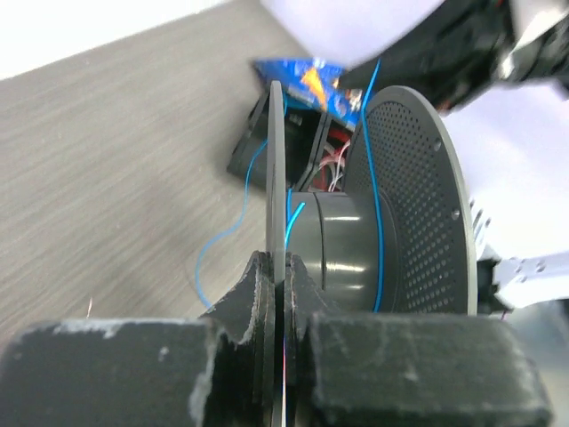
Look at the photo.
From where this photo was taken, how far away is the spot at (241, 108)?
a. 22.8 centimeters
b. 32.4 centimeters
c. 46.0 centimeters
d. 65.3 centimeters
d
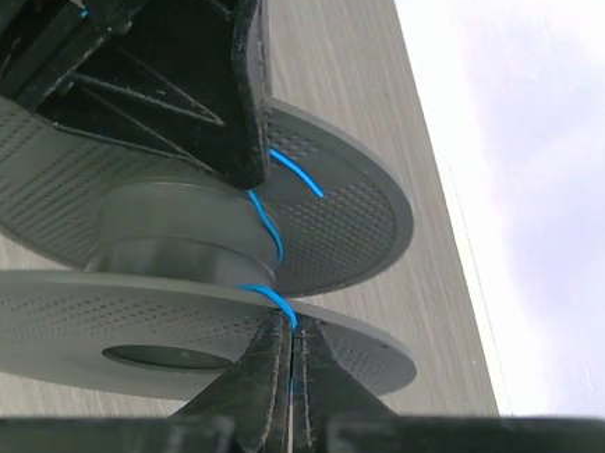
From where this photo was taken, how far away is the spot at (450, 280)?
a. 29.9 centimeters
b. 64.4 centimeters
b
